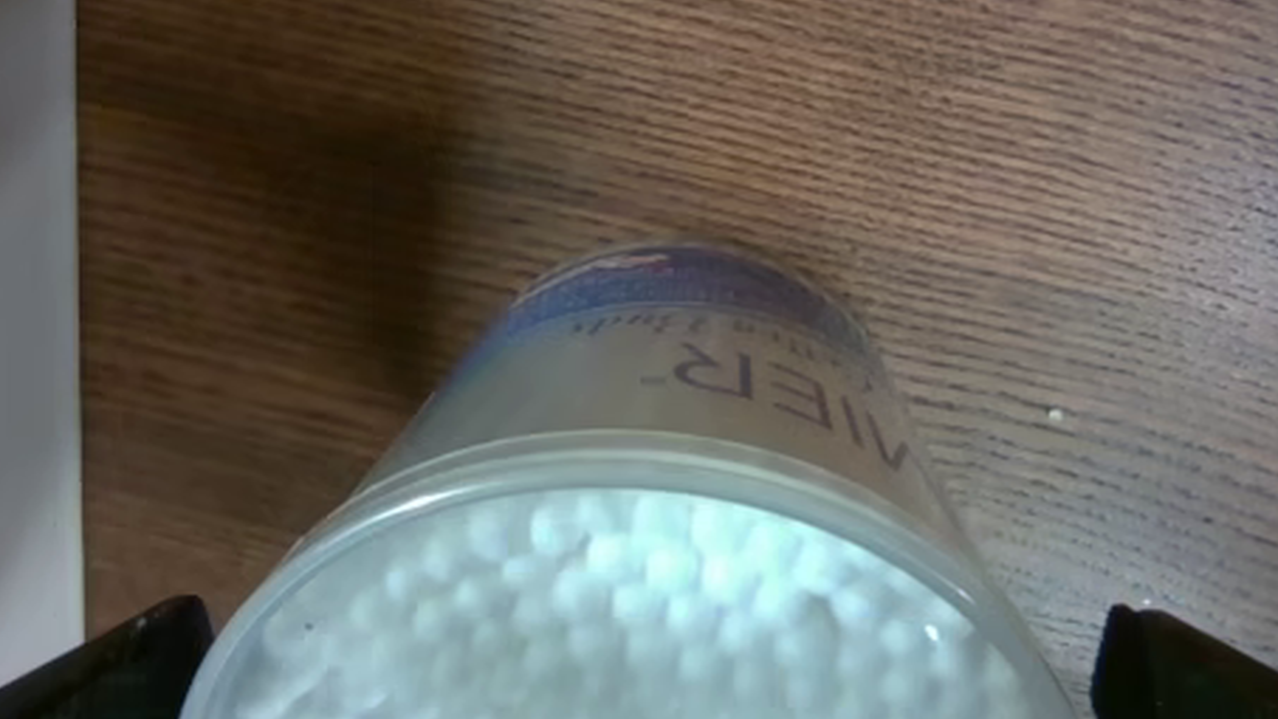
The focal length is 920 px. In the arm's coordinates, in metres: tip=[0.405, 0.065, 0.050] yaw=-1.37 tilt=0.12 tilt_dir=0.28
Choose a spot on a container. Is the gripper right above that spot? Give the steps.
Container: pixel (636, 610)
Going straight down, the gripper lands at: (678, 645)
Offset right in the image ≈ -0.003 m
Offset up in the image ≈ 0.017 m
Image right, in the arm's axes = (cos(yaw), sin(yaw)) = (cos(-1.37), sin(-1.37)) = (0.199, -0.980)
Image up, in the arm's axes = (-sin(yaw), cos(yaw)) = (0.980, 0.199)
Move = offset right × image right + offset up × image up = -0.003 × (0.199, -0.980) + 0.017 × (0.980, 0.199) = (0.016, 0.006) m
New position = tip + move = (0.405, 0.065) + (0.016, 0.006) = (0.421, 0.071) m
Length of the move = √(0.016² + 0.006²) = 0.017 m
Lined up (within 0.02 m)? 0.017 < 0.02, so yes
